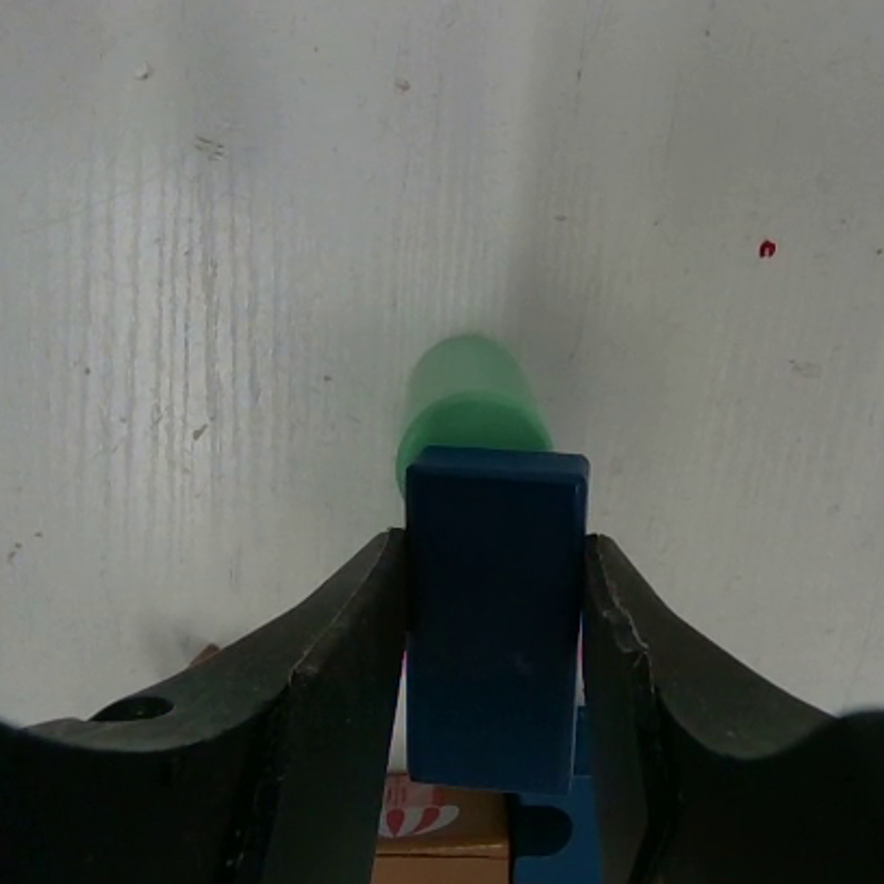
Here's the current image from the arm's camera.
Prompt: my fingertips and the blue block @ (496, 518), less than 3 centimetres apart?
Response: Yes.

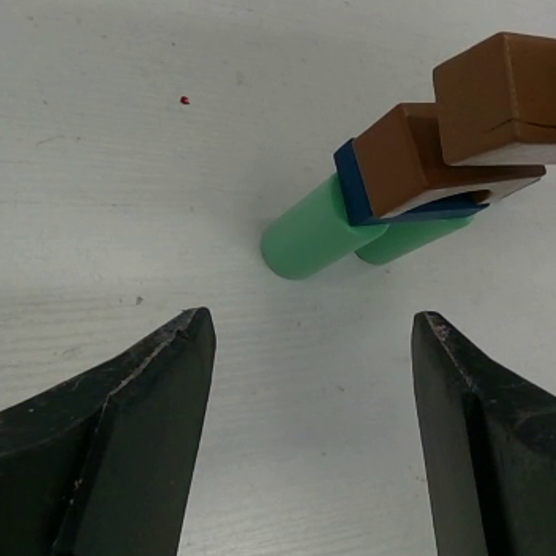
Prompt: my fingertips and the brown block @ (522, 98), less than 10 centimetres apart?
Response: Yes.

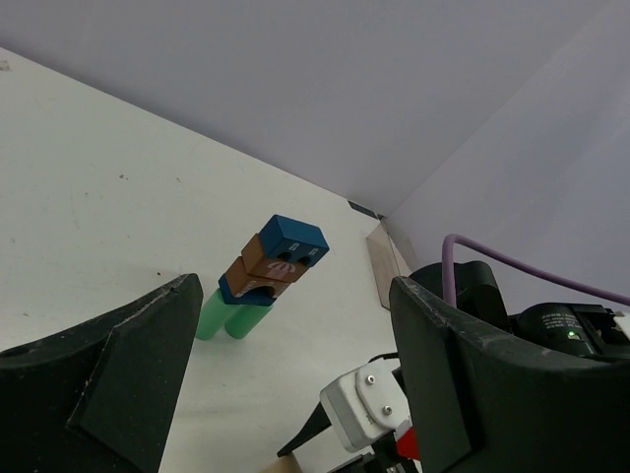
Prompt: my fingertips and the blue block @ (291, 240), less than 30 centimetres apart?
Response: Yes.

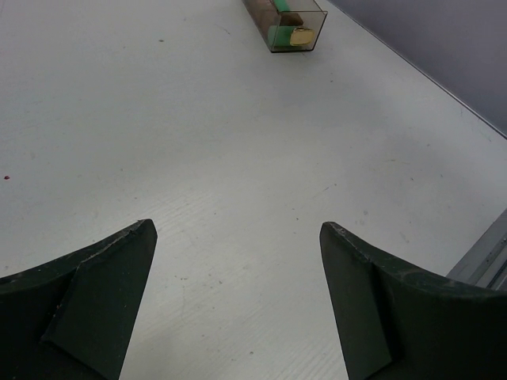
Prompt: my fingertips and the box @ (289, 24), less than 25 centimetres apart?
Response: No.

